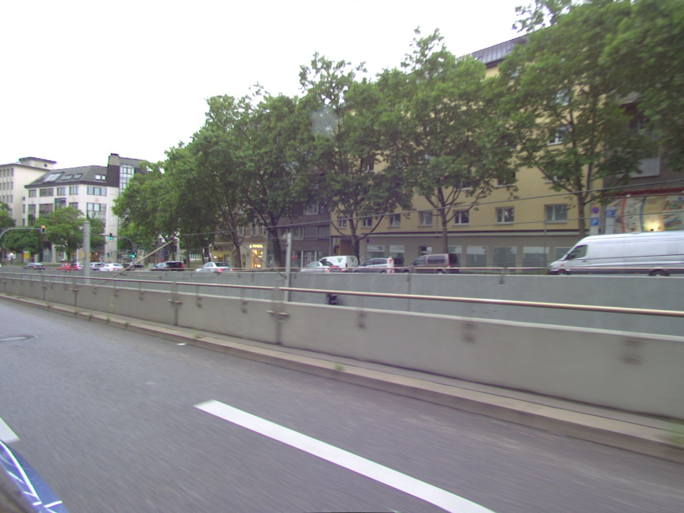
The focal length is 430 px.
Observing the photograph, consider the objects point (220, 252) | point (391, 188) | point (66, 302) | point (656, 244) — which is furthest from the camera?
point (220, 252)

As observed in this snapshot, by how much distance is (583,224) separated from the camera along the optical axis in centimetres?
2992

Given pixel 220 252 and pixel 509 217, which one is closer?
pixel 509 217

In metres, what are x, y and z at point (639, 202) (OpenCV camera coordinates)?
(19.71, -3.46, 27.53)

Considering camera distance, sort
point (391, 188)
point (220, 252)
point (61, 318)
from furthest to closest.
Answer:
point (220, 252) → point (391, 188) → point (61, 318)

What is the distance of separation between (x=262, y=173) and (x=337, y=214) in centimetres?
863

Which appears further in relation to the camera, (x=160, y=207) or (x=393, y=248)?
(x=160, y=207)

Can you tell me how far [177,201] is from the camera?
48.9 metres

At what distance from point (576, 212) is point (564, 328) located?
21.9 metres

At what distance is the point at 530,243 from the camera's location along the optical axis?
32.7 meters

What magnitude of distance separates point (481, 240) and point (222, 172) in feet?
86.8

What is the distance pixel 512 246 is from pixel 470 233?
3856 mm

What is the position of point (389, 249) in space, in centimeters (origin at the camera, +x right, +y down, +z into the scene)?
(488, -68, 4311)

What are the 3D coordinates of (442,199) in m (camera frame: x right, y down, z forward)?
(7.62, -4.21, 31.84)

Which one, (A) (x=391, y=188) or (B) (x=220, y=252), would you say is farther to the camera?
(B) (x=220, y=252)

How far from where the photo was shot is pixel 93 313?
11.9m

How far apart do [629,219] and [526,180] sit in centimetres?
768

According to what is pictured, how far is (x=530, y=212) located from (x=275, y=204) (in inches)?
868

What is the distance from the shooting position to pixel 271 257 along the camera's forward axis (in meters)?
58.7

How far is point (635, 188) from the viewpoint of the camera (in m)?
27.8

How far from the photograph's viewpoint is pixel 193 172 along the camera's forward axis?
42354 mm

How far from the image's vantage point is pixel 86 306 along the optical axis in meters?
12.9

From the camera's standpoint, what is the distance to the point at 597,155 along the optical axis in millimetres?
21626
